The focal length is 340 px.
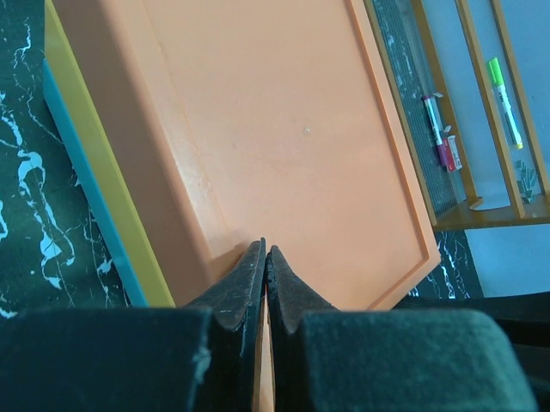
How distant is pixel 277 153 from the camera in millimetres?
167

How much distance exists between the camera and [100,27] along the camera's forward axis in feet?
0.439

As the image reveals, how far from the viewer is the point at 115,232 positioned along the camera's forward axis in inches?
10.07

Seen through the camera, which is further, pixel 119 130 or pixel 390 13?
pixel 390 13

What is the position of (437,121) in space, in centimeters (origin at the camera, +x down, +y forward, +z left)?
(-17.2, 66.1, -33.4)

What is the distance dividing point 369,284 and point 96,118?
17.9 centimetres

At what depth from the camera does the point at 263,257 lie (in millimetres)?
125

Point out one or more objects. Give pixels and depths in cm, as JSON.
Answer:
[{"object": "pink-tipped stick", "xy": [440, 138], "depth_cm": 65.8}, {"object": "green marker", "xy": [503, 98], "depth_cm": 49.5}]

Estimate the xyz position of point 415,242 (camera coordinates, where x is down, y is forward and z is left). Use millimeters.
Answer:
(23, 223, -98)

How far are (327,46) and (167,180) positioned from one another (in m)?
0.128

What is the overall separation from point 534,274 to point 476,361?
825 mm

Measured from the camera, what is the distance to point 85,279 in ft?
0.992

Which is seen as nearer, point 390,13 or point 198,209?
point 198,209

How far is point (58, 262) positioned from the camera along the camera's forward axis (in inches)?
11.48

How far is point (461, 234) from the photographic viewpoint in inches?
27.38

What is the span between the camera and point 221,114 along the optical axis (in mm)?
151

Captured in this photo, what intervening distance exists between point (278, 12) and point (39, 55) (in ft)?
0.808

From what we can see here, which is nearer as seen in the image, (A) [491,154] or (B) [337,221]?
(B) [337,221]
